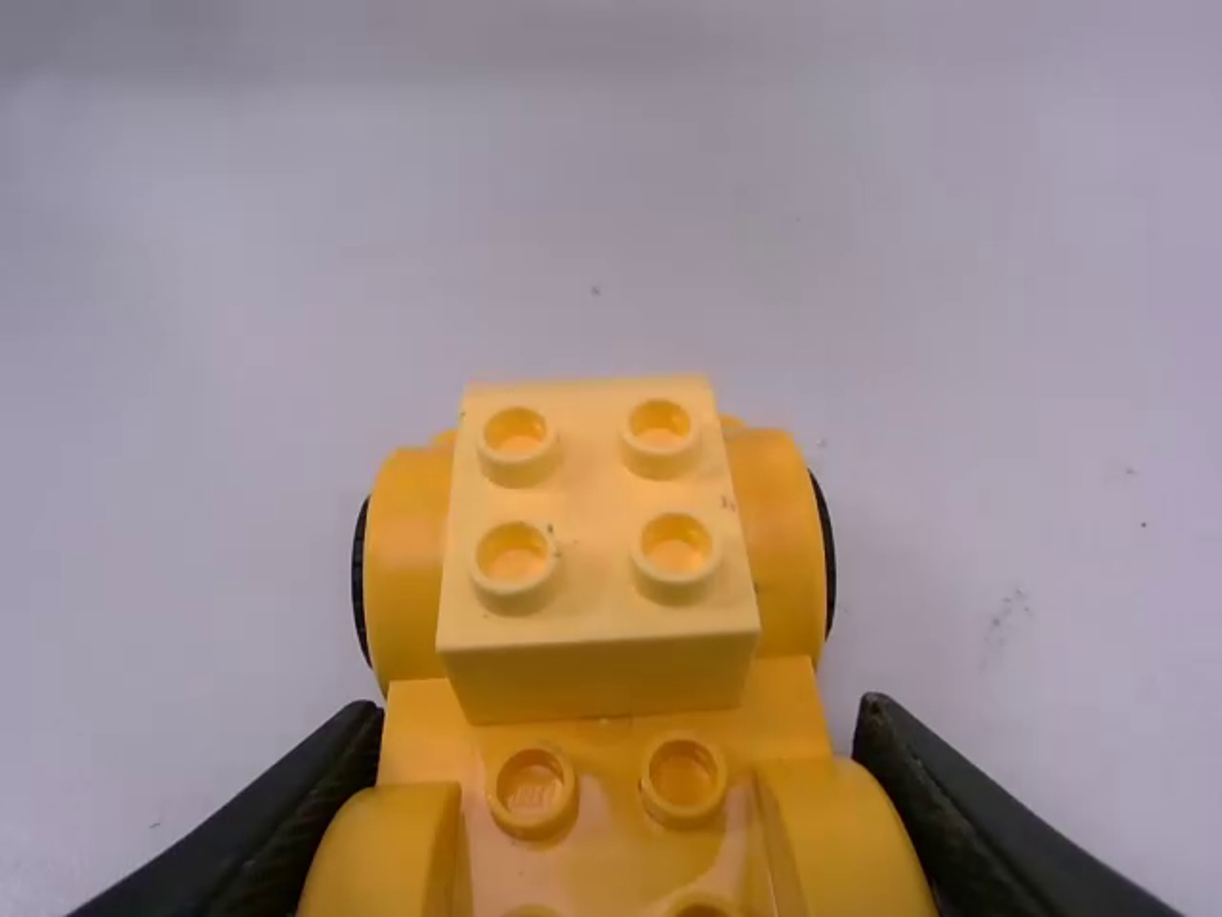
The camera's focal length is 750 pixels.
Q: Test: the block located at (600, 597) width greater than 60 mm?
A: No.
Q: Next: the black wheel located at (358, 539) or the block located at (600, 597), which is closer to the camera?
A: The block is in front.
